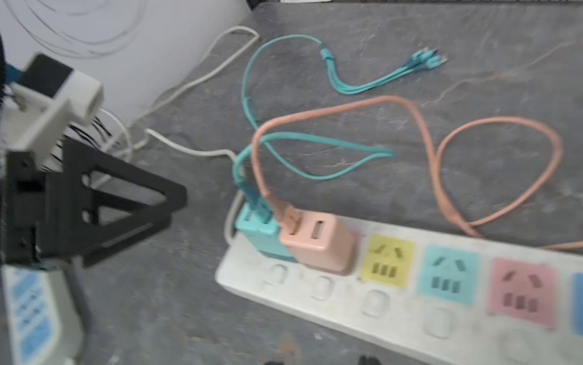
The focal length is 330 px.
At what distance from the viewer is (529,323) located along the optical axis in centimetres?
17.6

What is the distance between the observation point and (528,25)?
34.4cm

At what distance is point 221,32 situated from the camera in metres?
0.682

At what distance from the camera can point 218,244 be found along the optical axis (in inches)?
14.15

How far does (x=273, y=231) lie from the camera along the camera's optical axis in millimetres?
236

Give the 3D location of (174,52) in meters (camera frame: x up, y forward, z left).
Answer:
(0.238, 0.679, 0.227)

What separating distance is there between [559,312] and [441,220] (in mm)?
103

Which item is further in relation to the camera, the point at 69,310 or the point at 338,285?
the point at 69,310

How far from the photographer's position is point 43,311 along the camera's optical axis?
0.371m

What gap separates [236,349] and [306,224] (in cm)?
13.0

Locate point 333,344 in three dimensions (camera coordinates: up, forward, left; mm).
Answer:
(-115, 249, -33)

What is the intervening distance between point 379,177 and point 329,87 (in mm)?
166

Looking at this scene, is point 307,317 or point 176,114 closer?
point 307,317

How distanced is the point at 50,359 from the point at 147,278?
102 mm

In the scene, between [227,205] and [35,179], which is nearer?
[35,179]

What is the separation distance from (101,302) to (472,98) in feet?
1.460

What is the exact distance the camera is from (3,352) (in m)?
0.407

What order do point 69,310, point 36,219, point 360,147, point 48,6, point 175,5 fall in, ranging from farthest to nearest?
point 175,5 > point 48,6 > point 69,310 > point 360,147 > point 36,219

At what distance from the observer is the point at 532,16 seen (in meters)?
0.348

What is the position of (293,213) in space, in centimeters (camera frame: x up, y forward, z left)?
(-1.9, 22.3, -0.2)

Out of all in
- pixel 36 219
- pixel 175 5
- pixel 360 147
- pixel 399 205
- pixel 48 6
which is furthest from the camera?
pixel 175 5

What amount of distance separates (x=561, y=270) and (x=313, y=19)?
0.500 m

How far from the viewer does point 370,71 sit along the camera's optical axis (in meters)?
0.417
